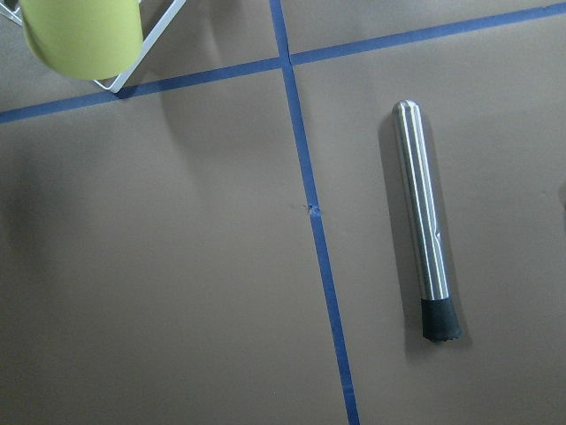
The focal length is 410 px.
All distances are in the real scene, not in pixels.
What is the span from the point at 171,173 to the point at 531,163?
1.061 feet

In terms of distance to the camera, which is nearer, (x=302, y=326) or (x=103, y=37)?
(x=103, y=37)

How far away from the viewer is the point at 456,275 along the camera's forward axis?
0.373 m

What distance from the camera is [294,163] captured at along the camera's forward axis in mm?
368

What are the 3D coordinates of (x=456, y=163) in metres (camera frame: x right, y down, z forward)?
(0.155, -0.046, 0.368)

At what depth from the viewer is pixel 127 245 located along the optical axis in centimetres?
37.1

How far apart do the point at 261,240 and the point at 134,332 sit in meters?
0.143

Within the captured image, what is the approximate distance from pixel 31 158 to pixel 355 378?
1.163ft

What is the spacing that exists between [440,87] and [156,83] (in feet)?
0.825

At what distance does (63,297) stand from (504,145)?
1.380 feet

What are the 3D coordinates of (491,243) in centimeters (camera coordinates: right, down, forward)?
(18.8, 2.5, 37.2)

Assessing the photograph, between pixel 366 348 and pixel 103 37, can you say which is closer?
pixel 103 37

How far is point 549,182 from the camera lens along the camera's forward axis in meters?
0.369

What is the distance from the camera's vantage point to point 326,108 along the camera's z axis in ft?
1.199

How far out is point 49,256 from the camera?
37.1cm

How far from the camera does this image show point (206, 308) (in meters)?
0.374

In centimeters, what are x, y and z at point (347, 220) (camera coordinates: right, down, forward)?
(5.7, 0.5, 37.0)

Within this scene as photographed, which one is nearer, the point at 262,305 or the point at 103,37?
the point at 103,37

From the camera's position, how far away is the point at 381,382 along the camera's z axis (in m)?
0.378

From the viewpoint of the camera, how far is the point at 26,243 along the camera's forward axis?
37.1cm

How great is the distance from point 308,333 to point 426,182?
170 millimetres
